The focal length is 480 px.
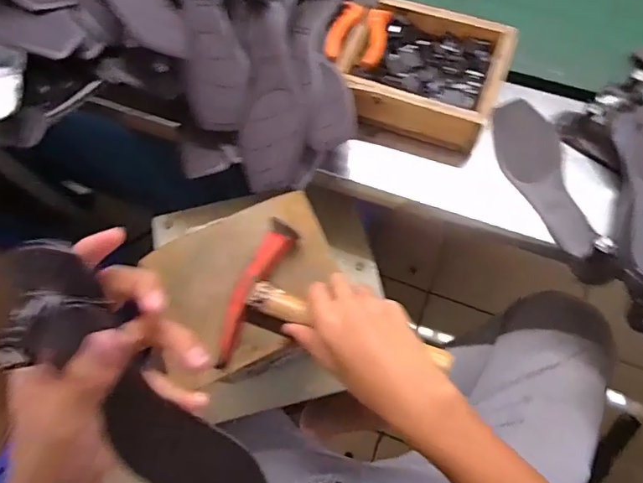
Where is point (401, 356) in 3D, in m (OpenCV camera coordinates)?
(0.063, 0.090, 0.378)

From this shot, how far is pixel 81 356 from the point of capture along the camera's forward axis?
0.25 meters

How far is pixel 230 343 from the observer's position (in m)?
0.45

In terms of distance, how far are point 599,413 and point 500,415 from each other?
0.12m

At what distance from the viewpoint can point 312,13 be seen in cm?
53.9

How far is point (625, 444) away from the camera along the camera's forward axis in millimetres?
1128

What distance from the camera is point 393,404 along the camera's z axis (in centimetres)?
36.9

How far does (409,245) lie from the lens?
1.26m

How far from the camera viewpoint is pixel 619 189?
497mm

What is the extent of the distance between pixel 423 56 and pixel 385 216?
2.303 ft

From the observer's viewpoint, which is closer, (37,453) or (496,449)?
(37,453)

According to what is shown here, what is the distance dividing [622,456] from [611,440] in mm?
91

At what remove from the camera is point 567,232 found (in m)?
0.49

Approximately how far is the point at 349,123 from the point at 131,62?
26.9 centimetres

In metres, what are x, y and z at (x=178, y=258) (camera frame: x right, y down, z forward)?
(-0.145, 0.017, 0.491)

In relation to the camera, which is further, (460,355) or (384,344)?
(460,355)

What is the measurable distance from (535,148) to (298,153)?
0.27 metres

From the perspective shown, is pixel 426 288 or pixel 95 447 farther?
pixel 426 288

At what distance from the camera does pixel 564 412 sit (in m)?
0.54

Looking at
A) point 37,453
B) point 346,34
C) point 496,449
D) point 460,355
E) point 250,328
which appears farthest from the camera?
point 460,355

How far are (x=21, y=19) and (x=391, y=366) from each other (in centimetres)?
51.4

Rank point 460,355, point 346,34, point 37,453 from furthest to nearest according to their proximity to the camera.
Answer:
point 460,355
point 346,34
point 37,453

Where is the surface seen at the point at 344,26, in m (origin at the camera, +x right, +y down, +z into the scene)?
(0.027, -0.247, 0.538)
